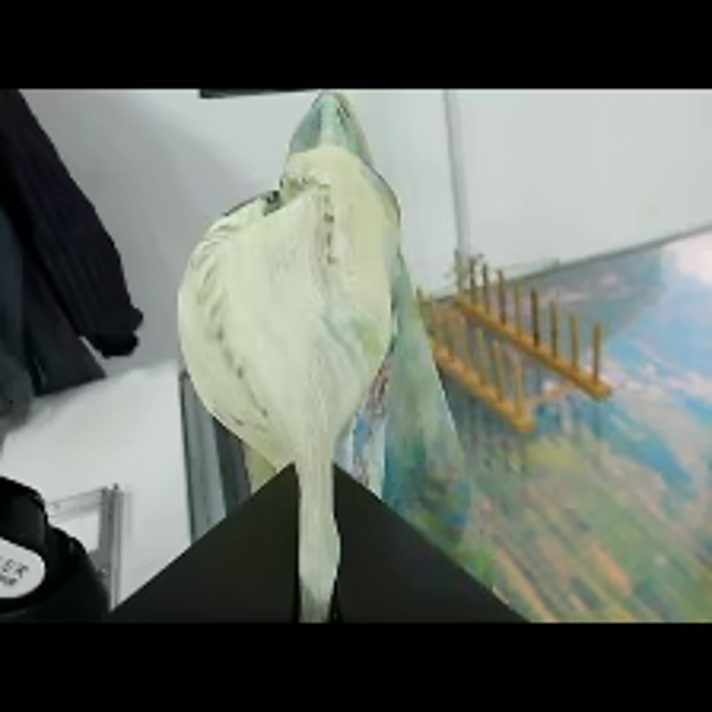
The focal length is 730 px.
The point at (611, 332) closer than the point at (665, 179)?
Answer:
yep
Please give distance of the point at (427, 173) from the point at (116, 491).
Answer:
25.1in
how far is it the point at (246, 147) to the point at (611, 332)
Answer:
22.3in
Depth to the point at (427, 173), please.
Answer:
42.6in
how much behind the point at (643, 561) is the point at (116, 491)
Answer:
10.1in
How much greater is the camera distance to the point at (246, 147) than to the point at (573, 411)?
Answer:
6.7in
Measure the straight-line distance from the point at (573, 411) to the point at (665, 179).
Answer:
20.8in
